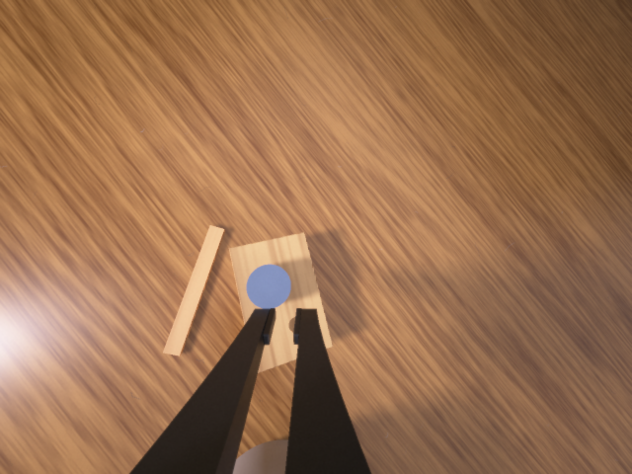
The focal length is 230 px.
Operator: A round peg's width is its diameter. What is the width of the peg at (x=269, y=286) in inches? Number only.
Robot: 1
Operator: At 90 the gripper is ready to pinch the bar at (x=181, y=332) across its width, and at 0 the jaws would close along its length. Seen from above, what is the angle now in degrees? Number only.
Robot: 76
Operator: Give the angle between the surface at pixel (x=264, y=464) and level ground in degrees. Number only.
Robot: 83
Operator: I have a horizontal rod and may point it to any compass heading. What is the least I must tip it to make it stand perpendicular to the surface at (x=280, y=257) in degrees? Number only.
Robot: 90
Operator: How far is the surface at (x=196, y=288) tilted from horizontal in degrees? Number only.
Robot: 1
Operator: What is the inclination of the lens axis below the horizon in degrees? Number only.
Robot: 74
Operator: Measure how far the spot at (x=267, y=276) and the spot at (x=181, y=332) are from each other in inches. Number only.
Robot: 3
